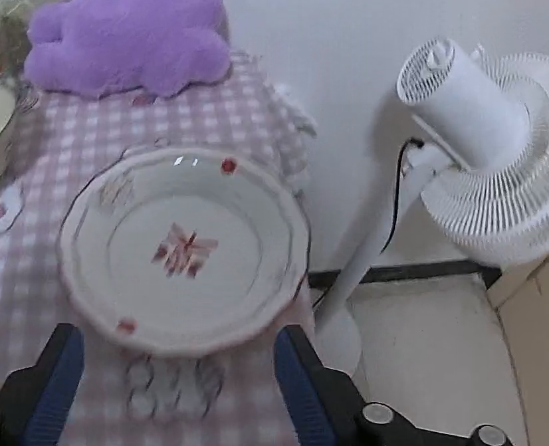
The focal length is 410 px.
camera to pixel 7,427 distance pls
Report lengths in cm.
5.9 cm.
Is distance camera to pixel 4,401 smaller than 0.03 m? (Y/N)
N.
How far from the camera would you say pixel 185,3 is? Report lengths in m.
The depth is 0.378 m.
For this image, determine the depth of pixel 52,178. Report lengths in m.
That's 0.331 m.
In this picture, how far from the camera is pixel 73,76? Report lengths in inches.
I'd say 14.8 in.
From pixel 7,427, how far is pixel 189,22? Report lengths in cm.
About 40.9 cm, straight-line.
